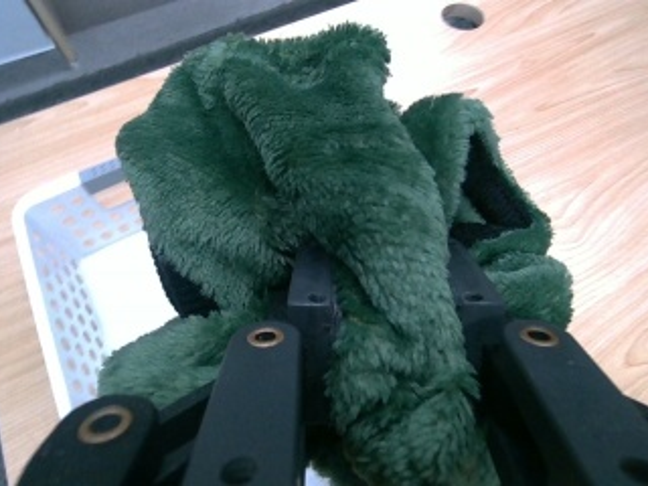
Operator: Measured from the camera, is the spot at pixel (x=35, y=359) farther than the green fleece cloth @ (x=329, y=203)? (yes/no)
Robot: yes
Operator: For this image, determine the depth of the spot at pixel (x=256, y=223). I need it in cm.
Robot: ~9.5 cm
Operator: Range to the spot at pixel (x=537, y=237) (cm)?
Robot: ~11.0 cm
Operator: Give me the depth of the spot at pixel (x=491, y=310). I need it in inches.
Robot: ~3.0 in
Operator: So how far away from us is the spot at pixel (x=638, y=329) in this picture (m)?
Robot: ~0.326 m
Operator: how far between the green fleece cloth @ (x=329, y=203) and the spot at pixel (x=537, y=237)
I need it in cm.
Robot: ~5.9 cm
